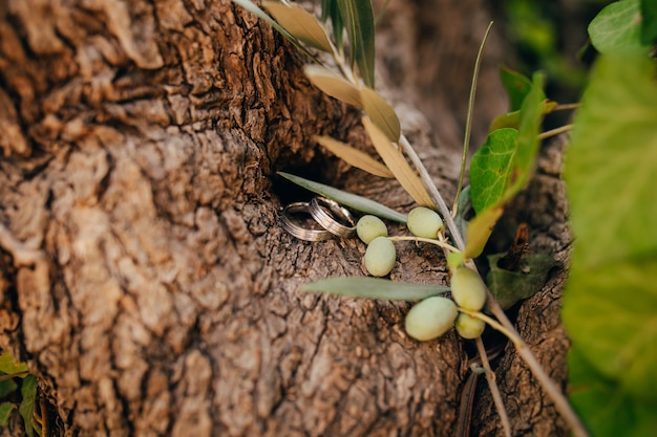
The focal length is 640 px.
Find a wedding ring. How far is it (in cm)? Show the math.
Location: (298, 228)
Endpoints: (284, 209), (322, 240)
Span in pixels = √((322 - 284)² + (240 - 209)²) = 49 px
Physical span ≈ 2.1 cm
Depth = focal length · physical span / span in pixels = 640 · 2.1 / 49 = 27.4 cm
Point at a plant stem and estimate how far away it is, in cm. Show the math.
Location: (470, 117)
Endpoints: (453, 216), (491, 21)
Span in pixels = √((491 - 453)² + (216 - 21)²) = 199 px
Physical span ≈ 8.0 cm
Depth = focal length · physical span / span in pixels = 640 · 8.0 / 199 = 25.7 cm
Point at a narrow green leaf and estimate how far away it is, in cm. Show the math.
Location: (375, 288)
Endpoints: (303, 285), (448, 290)
Span in pixels = √((448 - 303)² + (290 - 285)²) = 145 px
Physical span ≈ 5.2 cm
Depth = focal length · physical span / span in pixels = 640 · 5.2 / 145 = 23.0 cm
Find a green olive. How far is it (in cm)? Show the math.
Location: (430, 318)
Endpoints: (406, 331), (456, 305)
Span in pixels = √((456 - 406)² + (331 - 305)²) = 56 px
Physical span ≈ 2.0 cm
Depth = focal length · physical span / span in pixels = 640 · 2.0 / 56 = 22.9 cm
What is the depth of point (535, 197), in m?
0.333
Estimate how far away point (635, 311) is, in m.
0.194
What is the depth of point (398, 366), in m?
0.238
